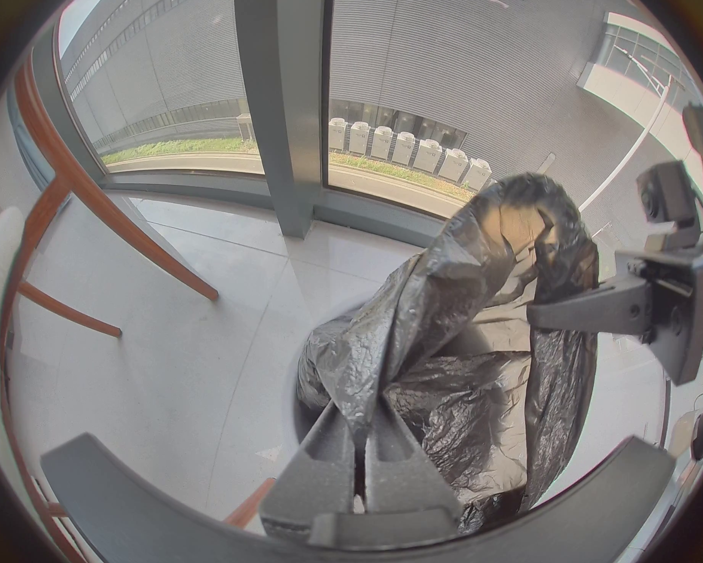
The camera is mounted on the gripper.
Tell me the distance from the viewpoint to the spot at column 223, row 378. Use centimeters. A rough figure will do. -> 34
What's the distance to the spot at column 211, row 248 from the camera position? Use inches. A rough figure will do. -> 19
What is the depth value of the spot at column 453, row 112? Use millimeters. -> 290
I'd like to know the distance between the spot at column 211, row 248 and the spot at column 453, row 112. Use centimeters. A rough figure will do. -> 66
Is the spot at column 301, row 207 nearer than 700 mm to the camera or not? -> yes
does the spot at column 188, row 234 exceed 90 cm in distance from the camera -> no
